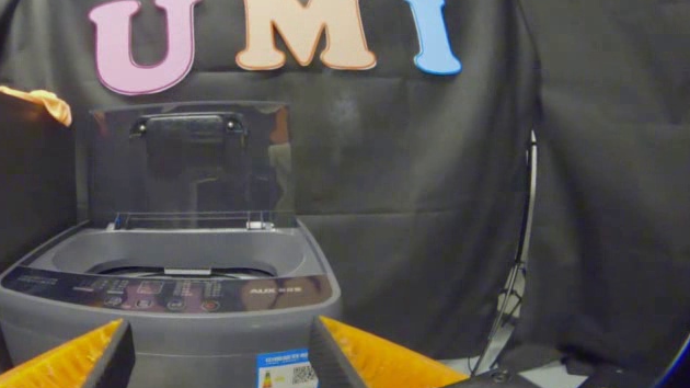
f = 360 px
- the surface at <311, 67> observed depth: 77.0 centimetres
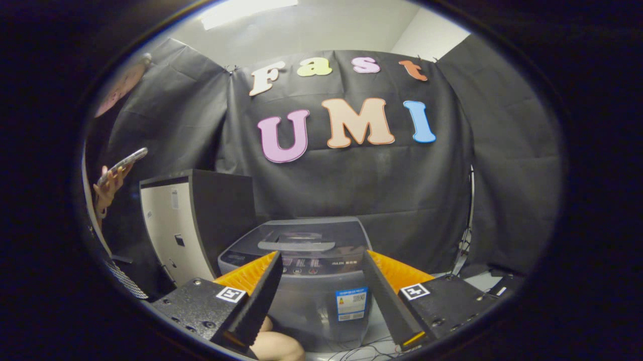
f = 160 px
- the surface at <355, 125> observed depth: 67.0 centimetres
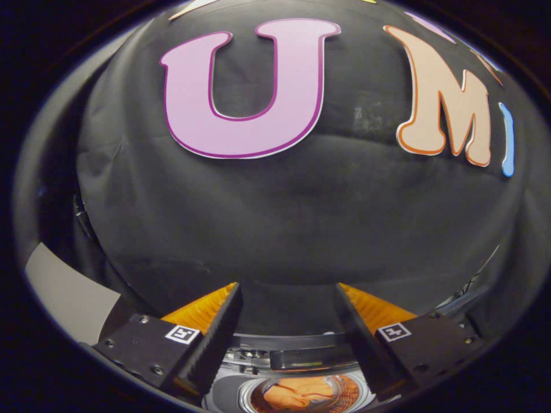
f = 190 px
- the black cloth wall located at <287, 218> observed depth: 31.6 centimetres
